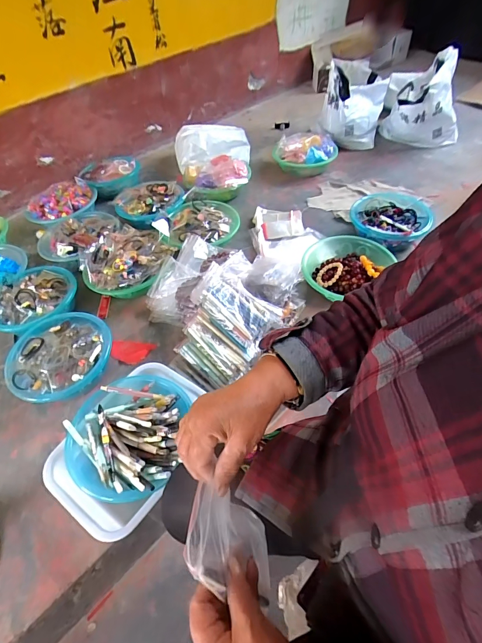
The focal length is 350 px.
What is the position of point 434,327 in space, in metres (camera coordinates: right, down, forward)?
(0.141, 0.004, 0.252)

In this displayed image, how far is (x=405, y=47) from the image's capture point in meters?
2.118

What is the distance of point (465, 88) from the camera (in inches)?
69.95

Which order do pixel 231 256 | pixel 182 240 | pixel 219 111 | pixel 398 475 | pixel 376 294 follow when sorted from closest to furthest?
pixel 398 475, pixel 376 294, pixel 231 256, pixel 182 240, pixel 219 111

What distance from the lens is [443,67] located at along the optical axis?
124.7cm

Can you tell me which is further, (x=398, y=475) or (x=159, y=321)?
(x=159, y=321)

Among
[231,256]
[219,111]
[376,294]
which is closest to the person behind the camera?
[376,294]

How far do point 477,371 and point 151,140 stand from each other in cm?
166.8

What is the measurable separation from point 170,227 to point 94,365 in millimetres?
513

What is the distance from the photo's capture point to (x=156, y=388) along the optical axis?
67.9 cm

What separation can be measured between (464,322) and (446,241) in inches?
3.22

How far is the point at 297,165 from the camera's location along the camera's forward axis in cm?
124.6

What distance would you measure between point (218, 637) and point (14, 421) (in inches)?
26.56

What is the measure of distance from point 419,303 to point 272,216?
89.4 cm

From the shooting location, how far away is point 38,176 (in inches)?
52.22

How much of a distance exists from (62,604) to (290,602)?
37.8cm

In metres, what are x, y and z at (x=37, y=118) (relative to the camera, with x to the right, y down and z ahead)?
(-0.724, -0.722, 1.229)

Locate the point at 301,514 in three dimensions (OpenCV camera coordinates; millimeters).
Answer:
(67, 213, 381)

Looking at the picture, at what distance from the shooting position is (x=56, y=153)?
1.327 m

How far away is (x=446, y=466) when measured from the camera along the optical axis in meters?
0.217

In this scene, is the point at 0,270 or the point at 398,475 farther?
the point at 0,270

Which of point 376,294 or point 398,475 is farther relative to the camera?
point 376,294

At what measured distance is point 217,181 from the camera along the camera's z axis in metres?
1.184
